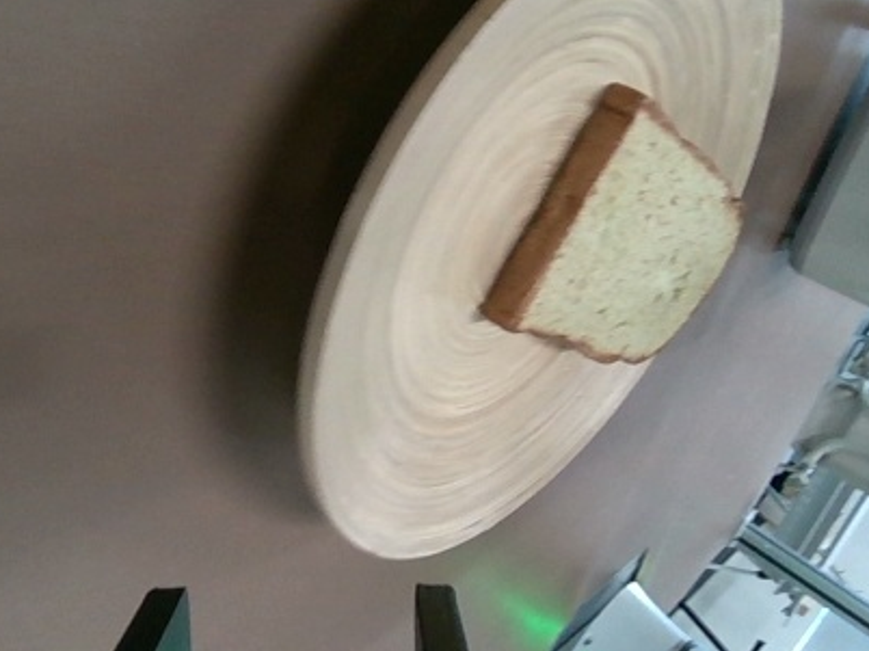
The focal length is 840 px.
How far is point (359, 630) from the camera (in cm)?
49.4
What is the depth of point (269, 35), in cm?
24.1
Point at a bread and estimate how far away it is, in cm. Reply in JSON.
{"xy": [632, 234], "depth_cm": 36.1}
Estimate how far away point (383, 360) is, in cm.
29.6
